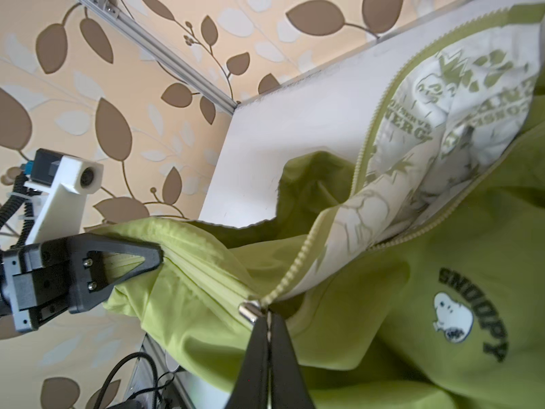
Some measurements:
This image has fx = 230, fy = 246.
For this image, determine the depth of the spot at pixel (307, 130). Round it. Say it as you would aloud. nineteen inches
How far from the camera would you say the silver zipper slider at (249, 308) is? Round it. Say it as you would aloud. four inches
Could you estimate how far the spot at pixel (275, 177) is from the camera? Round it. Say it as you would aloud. twenty inches
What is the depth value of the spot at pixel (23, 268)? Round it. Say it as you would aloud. eight inches
